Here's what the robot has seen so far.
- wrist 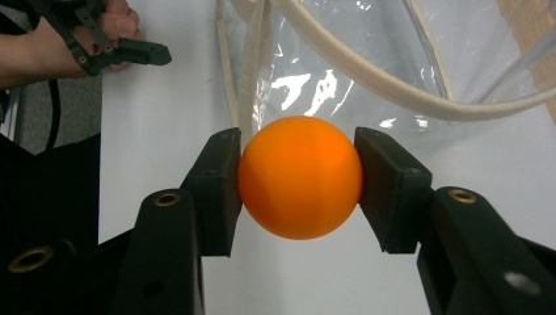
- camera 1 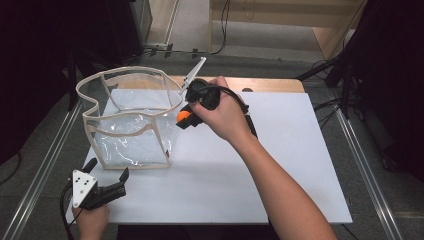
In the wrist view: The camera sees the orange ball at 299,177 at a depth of nine centimetres.
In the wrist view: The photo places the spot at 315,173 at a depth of nine centimetres.
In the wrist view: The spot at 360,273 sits twenty-seven centimetres from the camera.
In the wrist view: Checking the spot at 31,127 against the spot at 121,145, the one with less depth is the spot at 121,145.
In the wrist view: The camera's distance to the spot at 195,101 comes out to thirty-three centimetres.
